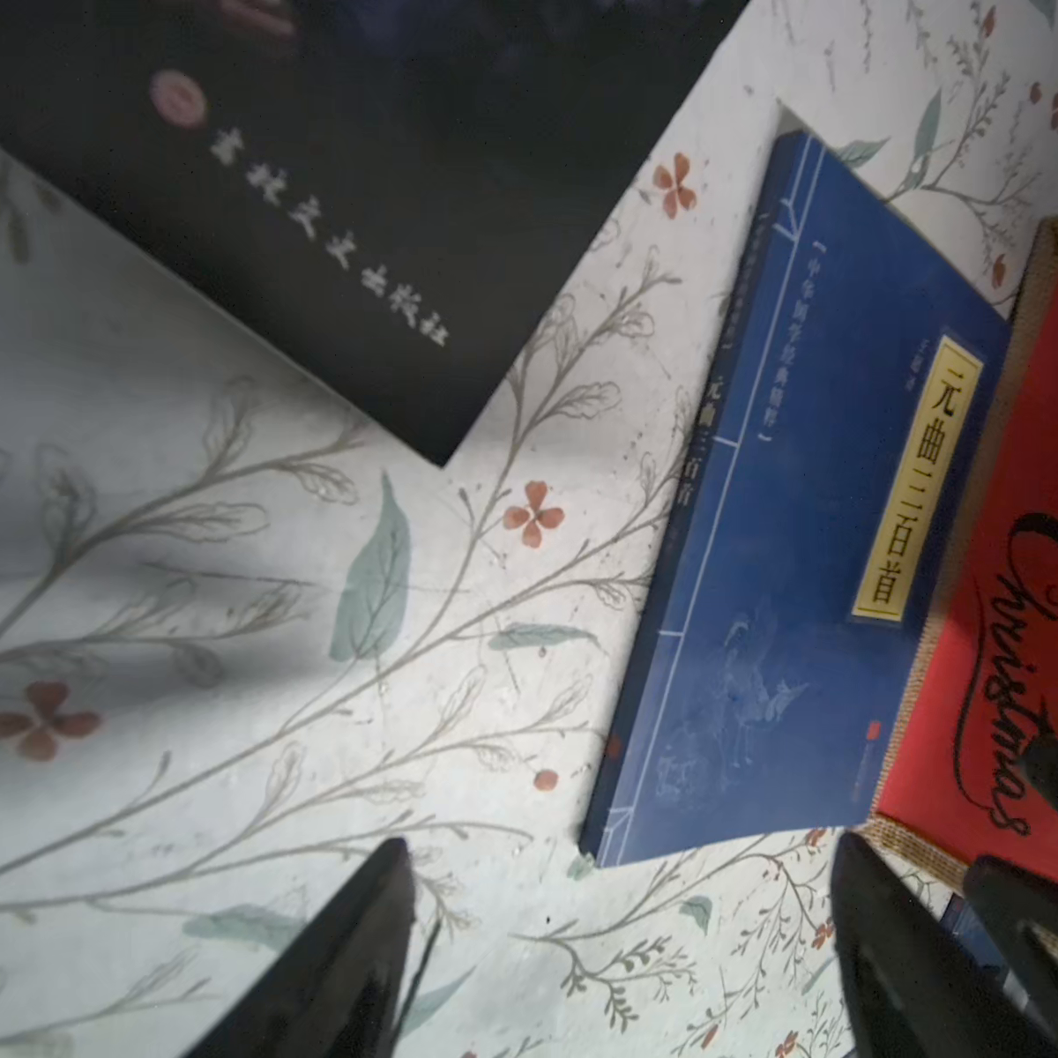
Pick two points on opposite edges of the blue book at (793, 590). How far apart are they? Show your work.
Physical size: about 18.6 cm
Edges: (724, 838), (899, 216)
Size in the image = sqrt((899 - 724)^2 + (838 - 216)^2) = 646 px
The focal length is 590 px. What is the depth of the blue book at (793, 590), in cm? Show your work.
Distance from the camera = focal length * physical size / size in the image = 590 * 18.6 / 646 = 17.0 cm
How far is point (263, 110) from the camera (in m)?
0.076
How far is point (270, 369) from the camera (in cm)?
9.7
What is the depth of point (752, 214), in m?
0.149
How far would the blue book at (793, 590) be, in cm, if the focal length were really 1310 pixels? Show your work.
Distance from the camera = focal length * physical size / size in the image = 1310 * 18.6 / 646 = 37.7 cm
